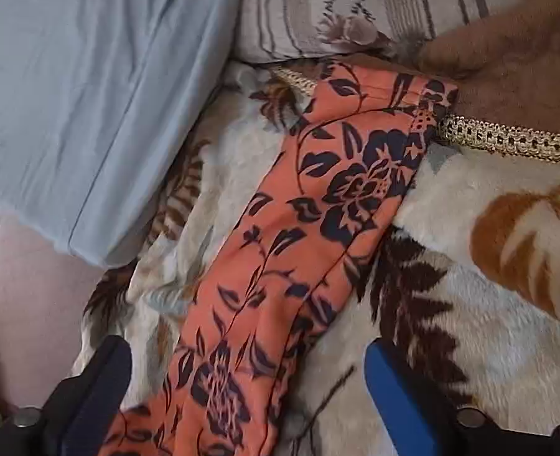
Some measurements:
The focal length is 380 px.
the spot at pixel 414,136 camera distance = 8 inches
camera-to-spot at pixel 172,205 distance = 15 inches
direct distance the spot at pixel 532,78–the spot at pixel 414,136 = 3 inches
front-most of the spot at pixel 118,23, the spot at pixel 279,249 = The spot at pixel 279,249
